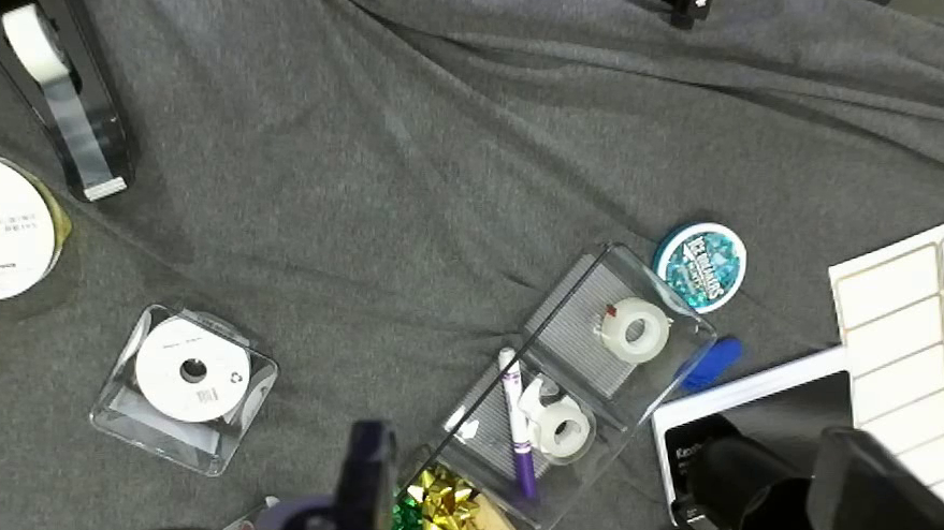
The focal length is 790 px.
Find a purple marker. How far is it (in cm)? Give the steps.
Pixel: (510, 369)
Endpoints: (506, 347), (530, 498)
Size in pixels = √((530 − 506)² + (498 − 347)²) = 153 px
Actual size ≈ 13.5 cm
Depth = focal length × actual size / size in pixels = 790 × 13.5 / 153 = 69.7 cm
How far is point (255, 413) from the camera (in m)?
0.634
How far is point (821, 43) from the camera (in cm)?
62.1
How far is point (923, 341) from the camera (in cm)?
74.1
